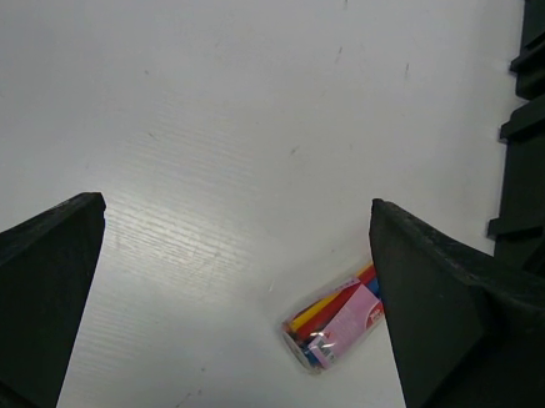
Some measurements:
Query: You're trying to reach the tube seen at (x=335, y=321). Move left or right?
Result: The answer is right.
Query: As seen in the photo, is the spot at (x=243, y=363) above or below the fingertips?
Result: In the photo, the spot at (x=243, y=363) is below the fingertips.
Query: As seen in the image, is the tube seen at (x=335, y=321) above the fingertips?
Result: No.
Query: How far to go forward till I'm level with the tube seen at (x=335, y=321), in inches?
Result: About 1.6 in.
